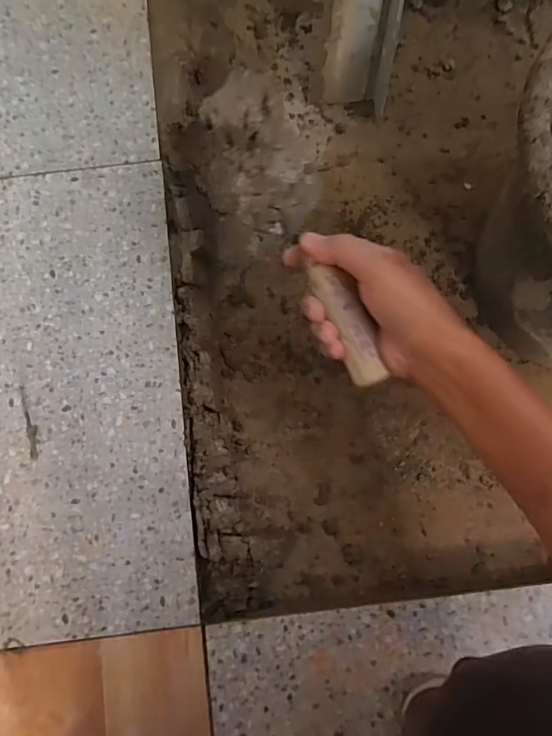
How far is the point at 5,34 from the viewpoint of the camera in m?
0.602

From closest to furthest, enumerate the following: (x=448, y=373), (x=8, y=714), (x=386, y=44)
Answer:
(x=448, y=373) → (x=8, y=714) → (x=386, y=44)

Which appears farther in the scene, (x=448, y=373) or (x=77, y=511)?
(x=77, y=511)

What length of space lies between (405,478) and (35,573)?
0.391 meters

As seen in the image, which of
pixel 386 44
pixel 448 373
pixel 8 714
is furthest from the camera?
pixel 386 44

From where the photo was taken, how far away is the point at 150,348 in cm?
52.8

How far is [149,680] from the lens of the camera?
46.8cm

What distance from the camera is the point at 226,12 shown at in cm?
64.9

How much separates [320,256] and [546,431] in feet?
0.669

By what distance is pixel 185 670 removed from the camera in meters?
0.469

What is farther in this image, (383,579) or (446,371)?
(383,579)

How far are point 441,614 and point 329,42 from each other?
0.618 metres

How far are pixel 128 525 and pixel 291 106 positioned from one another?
532mm

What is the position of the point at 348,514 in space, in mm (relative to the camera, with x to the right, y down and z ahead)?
(78, 158, 534)

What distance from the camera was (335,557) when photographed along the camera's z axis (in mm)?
527

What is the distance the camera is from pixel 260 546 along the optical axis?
19.70 inches

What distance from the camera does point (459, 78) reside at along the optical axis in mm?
634

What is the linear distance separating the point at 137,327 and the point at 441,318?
320 millimetres

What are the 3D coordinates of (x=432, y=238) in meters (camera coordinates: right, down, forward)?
(0.187, -0.155, 0.592)

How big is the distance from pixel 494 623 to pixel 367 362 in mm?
296

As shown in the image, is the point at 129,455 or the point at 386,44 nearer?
the point at 129,455

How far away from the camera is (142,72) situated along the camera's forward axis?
0.589m

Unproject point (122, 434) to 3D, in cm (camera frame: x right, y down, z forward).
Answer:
(-15.9, 6.9, 51.2)
